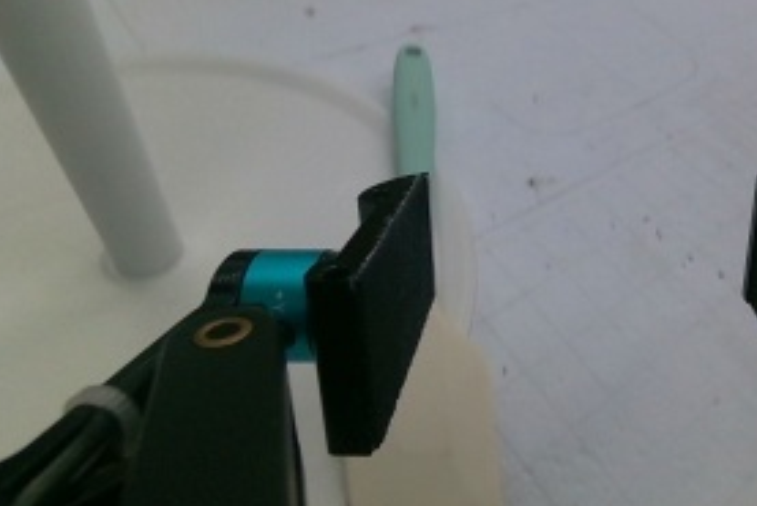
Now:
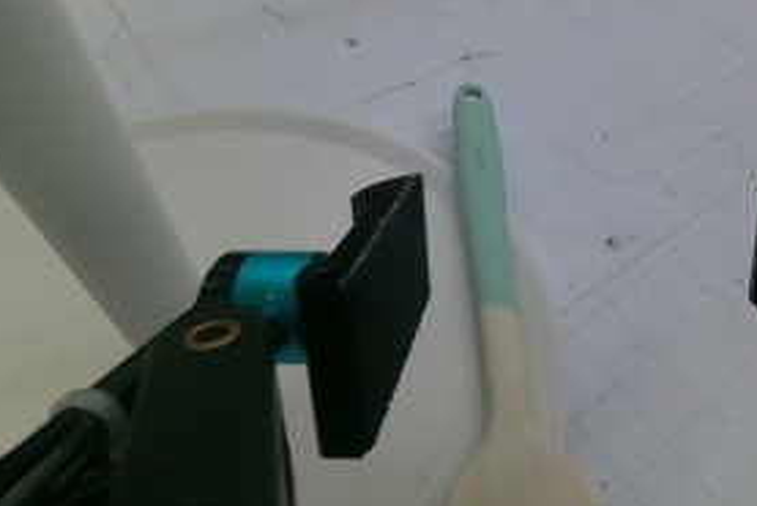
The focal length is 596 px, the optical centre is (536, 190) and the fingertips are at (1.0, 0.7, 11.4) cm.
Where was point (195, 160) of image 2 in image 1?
[162, 96]
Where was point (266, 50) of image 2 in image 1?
[231, 15]
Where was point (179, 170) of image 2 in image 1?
[147, 104]
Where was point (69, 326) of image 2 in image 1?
[42, 208]
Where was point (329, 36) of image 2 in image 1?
[290, 6]
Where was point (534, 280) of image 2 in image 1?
[458, 210]
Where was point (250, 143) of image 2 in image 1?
[212, 86]
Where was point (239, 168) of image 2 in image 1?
[201, 105]
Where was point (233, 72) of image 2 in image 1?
[200, 32]
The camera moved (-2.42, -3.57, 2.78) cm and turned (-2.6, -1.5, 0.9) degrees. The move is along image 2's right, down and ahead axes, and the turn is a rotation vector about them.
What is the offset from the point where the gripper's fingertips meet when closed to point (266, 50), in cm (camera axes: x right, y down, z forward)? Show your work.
In image 1: (231, 15)
Lens distortion: small
With the camera's turn undone = (231, 15) rotated by (2.6, 1.5, -0.9) degrees = (243, -8)
Parallax in y = -8 - 50 = -58 px
Pixels from centre = -8 - 190 = -198 px
Depth = (focal length * move down - pixels from centre * move ahead) / parallax = (596 * (-3.57) - (-198) * 2.78) / (-58) = (-2127.72 - (-550.44)) / (-58) = -1577.28 / (-58) = 27.2 cm
Right of the camera = (x - centre x) * depth / focal length = (266 - 536) * 27.2 / 596 = -12.3 cm
Down from the camera = (y - centre y) * depth / focal length = (50 - 190) * 27.2 / 596 = -6.4 cm
Offset = (right, down, depth) - fingertips = (-12.3, -6.4, 27.2) - (1.0, 0.7, 11.4) = (-13.3, -7.1, 15.8) cm
Between the fingers? no
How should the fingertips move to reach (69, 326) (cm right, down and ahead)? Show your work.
In image 1: (42, 208)
Lens distortion: small
With the camera's turn undone = (42, 208) rotated by (2.6, 1.5, -0.9) degrees = (68, 188)
Parallax in y = 188 - 326 = -138 px
Pixels from centre = 188 - 190 = -2 px
Depth = (focal length * move down - pixels from centre * move ahead) / parallax = (596 * (-3.57) - (-2) * 2.78) / (-138) = (-2127.72 - (-5.56)) / (-138) = -2122.16 / (-138) = 15.4 cm
Right of the camera ~ -12.2 cm
Down from the camera ~ 3.6 cm
Offset = (right, down, depth) - fingertips = (-12.2, 3.6, 15.4) - (1.0, 0.7, 11.4) = (-13.2, 2.9, 4.0) cm
Between the fingers? no
